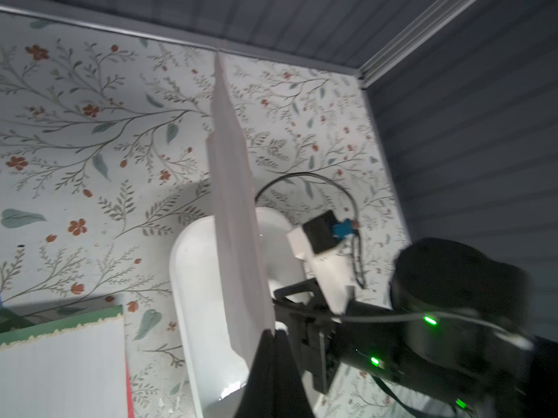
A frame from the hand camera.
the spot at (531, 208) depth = 0.464 meters.
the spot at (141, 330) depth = 0.259 meters.
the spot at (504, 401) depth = 0.144 meters.
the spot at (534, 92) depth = 0.434 meters.
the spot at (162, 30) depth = 0.350 meters.
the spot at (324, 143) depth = 0.488 meters.
